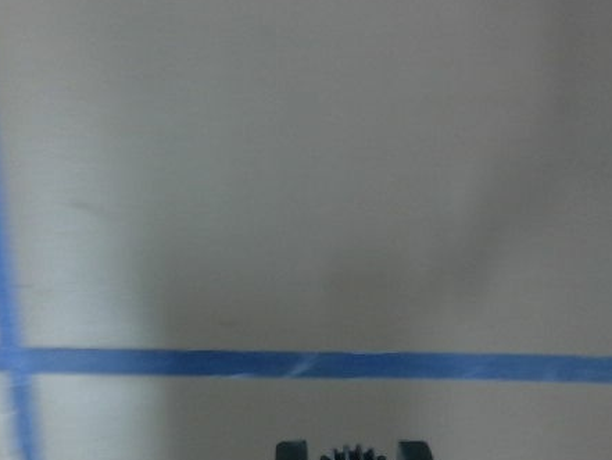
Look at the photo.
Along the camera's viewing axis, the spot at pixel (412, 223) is 0.219 metres out.
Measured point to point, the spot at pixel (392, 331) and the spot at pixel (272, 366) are 0.044 metres apart.
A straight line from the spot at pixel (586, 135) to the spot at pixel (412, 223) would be 0.063 metres long.
